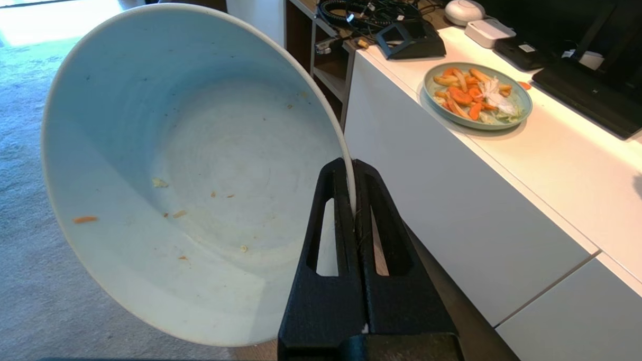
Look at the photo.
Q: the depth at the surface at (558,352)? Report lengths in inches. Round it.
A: That's 22 in.
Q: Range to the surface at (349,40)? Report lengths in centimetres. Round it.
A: Approximately 78 cm.
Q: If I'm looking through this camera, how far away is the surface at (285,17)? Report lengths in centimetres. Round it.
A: Its depth is about 102 cm.
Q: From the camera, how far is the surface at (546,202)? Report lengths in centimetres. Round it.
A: It's 50 cm away.
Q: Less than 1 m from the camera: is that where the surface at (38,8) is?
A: no
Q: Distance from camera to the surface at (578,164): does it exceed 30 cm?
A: yes
